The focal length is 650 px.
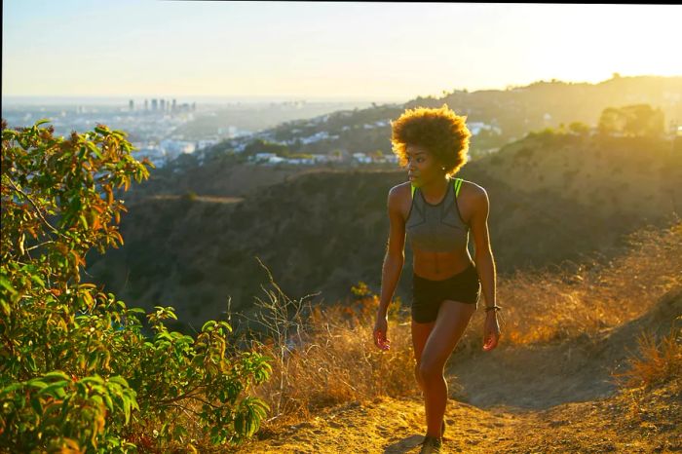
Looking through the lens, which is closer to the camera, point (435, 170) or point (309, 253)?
point (435, 170)

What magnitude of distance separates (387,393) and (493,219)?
3265 centimetres

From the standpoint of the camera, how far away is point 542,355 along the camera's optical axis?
6.18 metres

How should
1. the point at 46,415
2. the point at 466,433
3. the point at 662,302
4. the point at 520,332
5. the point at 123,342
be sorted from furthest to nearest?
the point at 520,332 → the point at 662,302 → the point at 466,433 → the point at 123,342 → the point at 46,415

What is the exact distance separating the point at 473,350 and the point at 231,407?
14.1 feet

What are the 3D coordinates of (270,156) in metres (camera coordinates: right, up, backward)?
(-7.96, 7.96, -73.31)

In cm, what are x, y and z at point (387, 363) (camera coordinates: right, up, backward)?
(35, -103, -488)

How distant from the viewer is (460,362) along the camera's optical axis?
21.6 ft

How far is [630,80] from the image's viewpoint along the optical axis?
7556cm

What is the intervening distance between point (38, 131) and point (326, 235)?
36.9 metres

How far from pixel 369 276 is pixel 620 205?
559 inches

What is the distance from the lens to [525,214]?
118 ft

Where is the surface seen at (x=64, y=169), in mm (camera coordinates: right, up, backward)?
(-924, 194, -2176)

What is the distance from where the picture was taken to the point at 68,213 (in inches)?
85.8

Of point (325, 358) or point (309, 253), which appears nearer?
point (325, 358)

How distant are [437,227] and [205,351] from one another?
1.26 metres

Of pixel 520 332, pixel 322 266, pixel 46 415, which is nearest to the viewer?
pixel 46 415

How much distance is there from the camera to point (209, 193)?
65.4m

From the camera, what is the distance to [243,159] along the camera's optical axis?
7169cm

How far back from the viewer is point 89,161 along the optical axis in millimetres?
2223

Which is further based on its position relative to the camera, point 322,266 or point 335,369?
point 322,266

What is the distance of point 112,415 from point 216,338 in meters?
0.64

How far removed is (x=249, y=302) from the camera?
32.8 m
